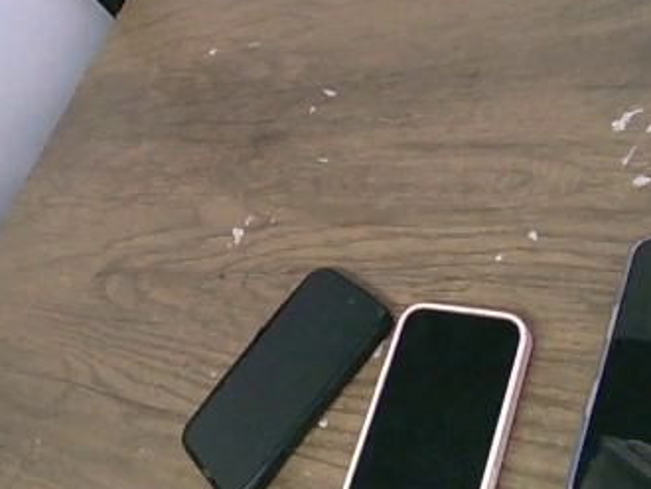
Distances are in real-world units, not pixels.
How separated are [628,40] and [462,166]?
0.417 feet

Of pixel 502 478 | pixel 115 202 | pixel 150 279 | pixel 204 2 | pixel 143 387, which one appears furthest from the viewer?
pixel 204 2

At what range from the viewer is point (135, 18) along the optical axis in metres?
0.891

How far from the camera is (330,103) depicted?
2.035ft

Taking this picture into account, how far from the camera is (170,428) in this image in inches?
20.73

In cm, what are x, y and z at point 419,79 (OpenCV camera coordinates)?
(6.8, -12.3, 58.3)

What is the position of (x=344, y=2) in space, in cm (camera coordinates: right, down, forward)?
(1.6, -21.5, 68.5)

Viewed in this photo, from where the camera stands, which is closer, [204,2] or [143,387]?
[143,387]

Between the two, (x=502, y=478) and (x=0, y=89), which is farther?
(x=0, y=89)

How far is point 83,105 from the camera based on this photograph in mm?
841

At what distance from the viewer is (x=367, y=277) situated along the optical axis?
1.678ft

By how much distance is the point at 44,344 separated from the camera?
25.44 inches

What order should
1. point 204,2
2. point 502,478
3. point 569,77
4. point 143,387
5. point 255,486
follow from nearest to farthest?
point 502,478, point 255,486, point 569,77, point 143,387, point 204,2

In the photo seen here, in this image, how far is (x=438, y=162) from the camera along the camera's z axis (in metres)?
0.533

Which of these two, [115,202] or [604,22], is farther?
[115,202]

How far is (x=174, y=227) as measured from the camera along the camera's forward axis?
639mm

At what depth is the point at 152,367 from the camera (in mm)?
566

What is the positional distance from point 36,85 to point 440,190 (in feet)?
1.945

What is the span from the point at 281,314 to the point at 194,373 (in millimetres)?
83

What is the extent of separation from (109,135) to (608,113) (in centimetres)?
49.0

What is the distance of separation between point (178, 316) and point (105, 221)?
16.5 cm

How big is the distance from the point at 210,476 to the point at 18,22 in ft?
2.111

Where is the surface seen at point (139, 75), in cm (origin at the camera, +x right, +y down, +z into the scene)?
(-20.2, -18.3, 80.8)
